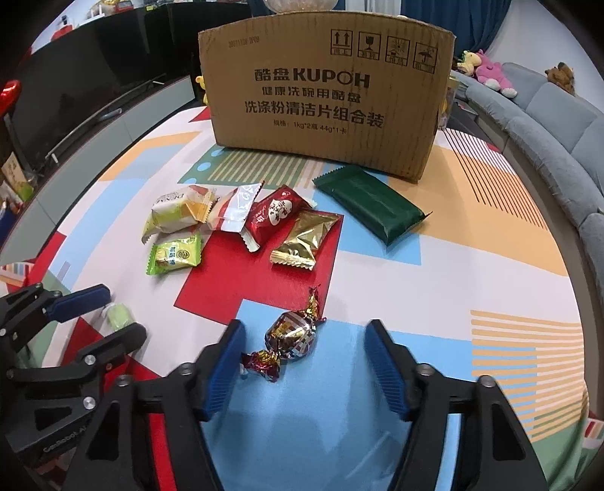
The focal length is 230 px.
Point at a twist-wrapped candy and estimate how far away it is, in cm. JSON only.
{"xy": [290, 338], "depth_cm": 11.0}
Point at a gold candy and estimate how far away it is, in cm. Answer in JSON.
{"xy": [298, 251], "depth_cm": 14.8}
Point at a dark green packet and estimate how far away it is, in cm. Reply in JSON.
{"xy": [372, 201], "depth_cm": 17.1}
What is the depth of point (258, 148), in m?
0.233
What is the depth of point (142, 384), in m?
0.063
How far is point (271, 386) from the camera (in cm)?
11.0
